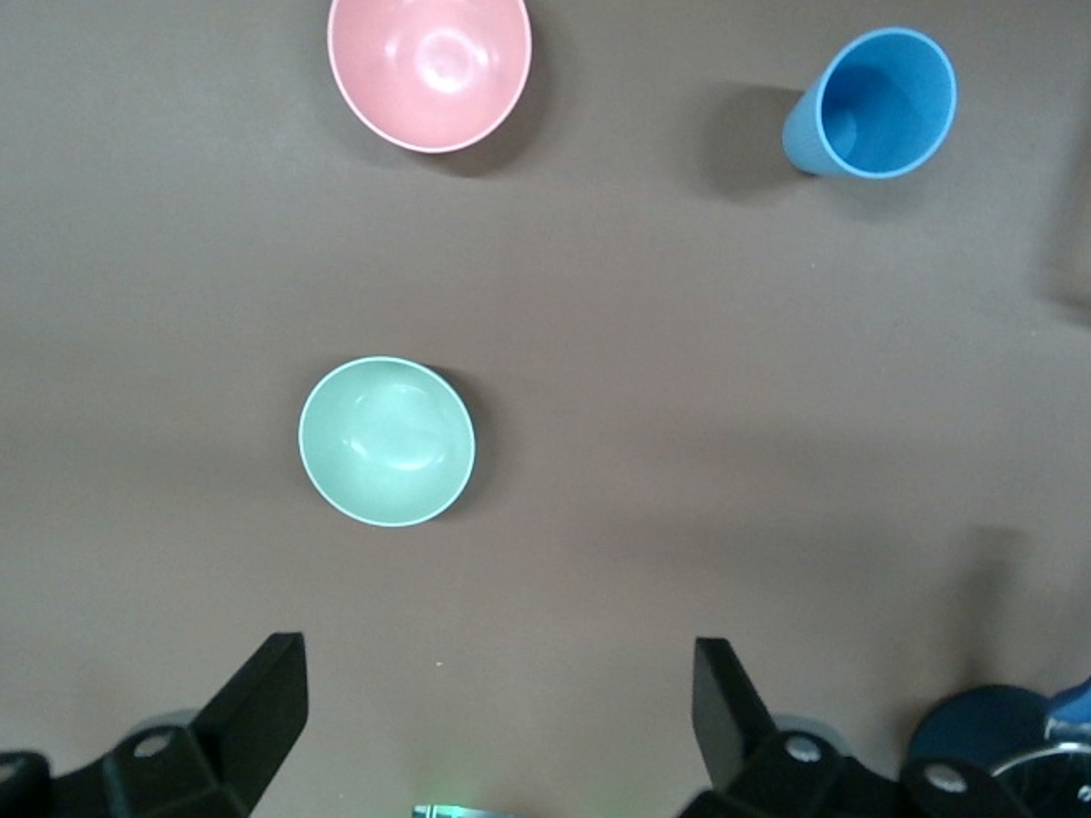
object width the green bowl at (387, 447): 0.136 m
